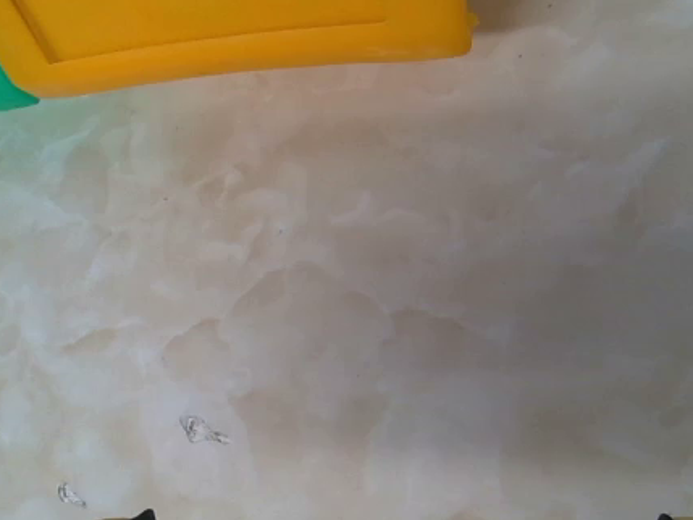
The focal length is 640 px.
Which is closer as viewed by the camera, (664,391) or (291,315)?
(664,391)

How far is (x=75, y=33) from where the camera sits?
159 mm

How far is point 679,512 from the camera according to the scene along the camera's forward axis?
122 millimetres

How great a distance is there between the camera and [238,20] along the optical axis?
0.469 feet

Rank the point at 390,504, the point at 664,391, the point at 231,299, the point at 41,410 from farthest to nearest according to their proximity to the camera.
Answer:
the point at 41,410 > the point at 231,299 > the point at 390,504 > the point at 664,391

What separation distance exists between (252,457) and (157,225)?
0.074m

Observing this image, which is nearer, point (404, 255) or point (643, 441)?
point (643, 441)

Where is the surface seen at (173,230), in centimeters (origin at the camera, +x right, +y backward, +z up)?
(-5.0, -19.1, 0.8)

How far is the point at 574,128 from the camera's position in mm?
145

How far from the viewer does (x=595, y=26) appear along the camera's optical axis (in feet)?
0.480

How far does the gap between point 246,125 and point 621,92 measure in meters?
0.100

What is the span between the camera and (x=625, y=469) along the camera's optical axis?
0.421 ft

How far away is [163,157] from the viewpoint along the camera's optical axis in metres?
0.196

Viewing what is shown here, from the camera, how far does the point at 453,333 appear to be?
15.0cm

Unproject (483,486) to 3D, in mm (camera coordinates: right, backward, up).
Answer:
(32, -141, -52)

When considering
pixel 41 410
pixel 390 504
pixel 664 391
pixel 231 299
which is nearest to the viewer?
pixel 664 391

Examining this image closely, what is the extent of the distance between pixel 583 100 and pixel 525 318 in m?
0.052

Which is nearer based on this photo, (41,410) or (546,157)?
(546,157)

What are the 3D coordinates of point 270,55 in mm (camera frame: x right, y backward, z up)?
(-16, -145, 45)

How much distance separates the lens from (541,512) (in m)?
0.134

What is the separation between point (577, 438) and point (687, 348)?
0.030 meters

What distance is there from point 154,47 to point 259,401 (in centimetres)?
9.0

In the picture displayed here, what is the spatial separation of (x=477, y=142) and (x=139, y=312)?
0.109 m
